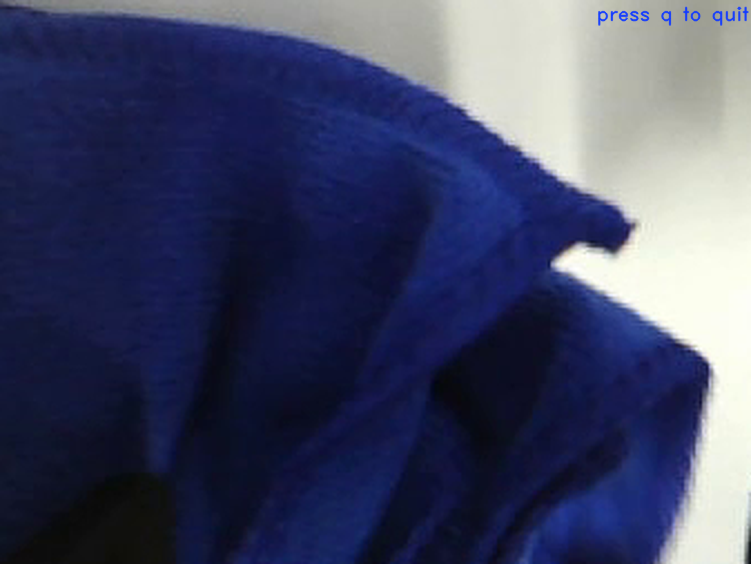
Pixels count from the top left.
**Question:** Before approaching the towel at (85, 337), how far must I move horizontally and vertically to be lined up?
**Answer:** left: 4.0 cm, up: 2.3 cm

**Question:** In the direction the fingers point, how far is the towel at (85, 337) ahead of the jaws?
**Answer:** 0.7 cm

